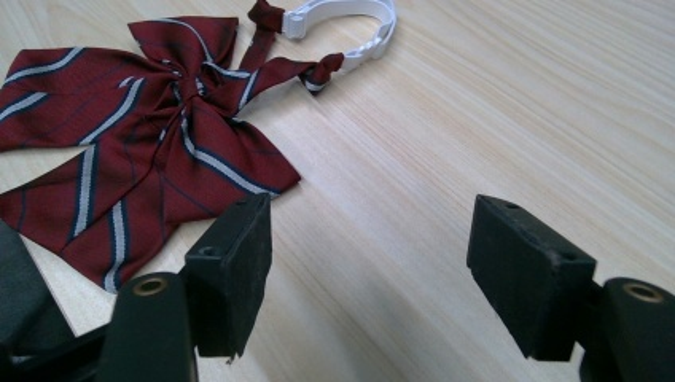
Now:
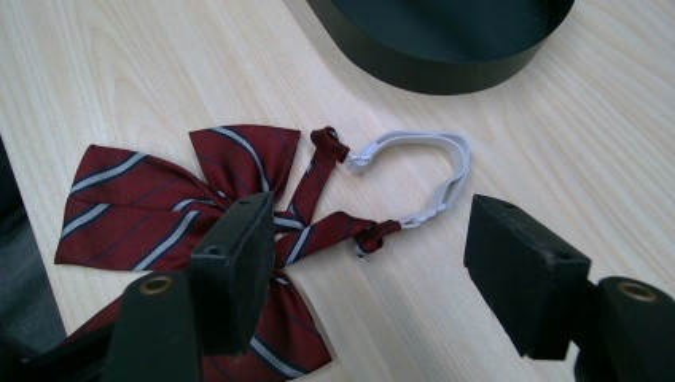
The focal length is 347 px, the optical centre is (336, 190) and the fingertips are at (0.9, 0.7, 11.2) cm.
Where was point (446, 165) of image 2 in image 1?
[377, 26]
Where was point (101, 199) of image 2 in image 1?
[39, 89]
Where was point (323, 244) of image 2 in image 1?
[272, 82]
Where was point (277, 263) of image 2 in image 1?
[230, 107]
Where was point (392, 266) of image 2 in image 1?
[345, 103]
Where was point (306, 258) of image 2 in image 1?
[257, 97]
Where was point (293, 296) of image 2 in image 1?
[251, 132]
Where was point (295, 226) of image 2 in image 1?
[243, 77]
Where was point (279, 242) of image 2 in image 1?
[228, 88]
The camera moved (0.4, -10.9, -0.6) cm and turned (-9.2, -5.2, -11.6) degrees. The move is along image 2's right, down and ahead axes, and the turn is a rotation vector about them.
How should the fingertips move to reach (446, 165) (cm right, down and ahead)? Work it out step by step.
In image 1: (377, 26)
Lens distortion: small
Without the rotation = (377, 26) rotated by (9.2, 5.2, 11.6) degrees = (457, -36)
Disparity in y = -36 - 165 = -201 px
Pixels from centre = -36 - 190 = -226 px
Depth = (focal length · move down - pixels from centre · move ahead) / disparity = (347 · (-10.9) - (-226) · (-0.6)) / (-201) = (-3782.3 - 135.6) / (-201) = -3917.9 / (-201) = 19.5 cm
Right of the camera = (x - centre x) · depth / focal length = (446 - 336) · 19.5 / 347 = 6.2 cm
Down from the camera = (y - centre y) · depth / focal length = (165 - 190) · 19.5 / 347 = -1.4 cm
From the fingertips = (right, down, depth) - fingertips = (6.2, -1.4, 19.5) - (0.9, 0.7, 11.2) = (5.3, -2.1, 8.3) cm
Is that point where the fingertips would close? no
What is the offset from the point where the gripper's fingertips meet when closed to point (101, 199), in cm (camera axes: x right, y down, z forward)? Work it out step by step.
In image 1: (39, 89)
Lens distortion: small
Without the rotation = (39, 89) rotated by (9.2, 5.2, 11.6) degrees = (102, -22)
Disparity in y = -22 - 199 = -221 px
Pixels from centre = -22 - 190 = -212 px
Depth = (focal length · move down - pixels from centre · move ahead) / disparity = (347 · (-10.9) - (-212) · (-0.6)) / (-221) = (-3782.3 - 127.2) / (-221) = -3909.5 / (-221) = 17.7 cm
Right of the camera = (x - centre x) · depth / focal length = (101 - 336) · 17.7 / 347 = -12.0 cm
Down from the camera = (y - centre y) · depth / focal length = (199 - 190) · 17.7 / 347 = 0.5 cm
From the fingertips = (right, down, depth) - fingertips = (-12.0, 0.5, 17.7) - (0.9, 0.7, 11.2) = (-12.9, -0.2, 6.5) cm
Is that point where the fingertips would close? no
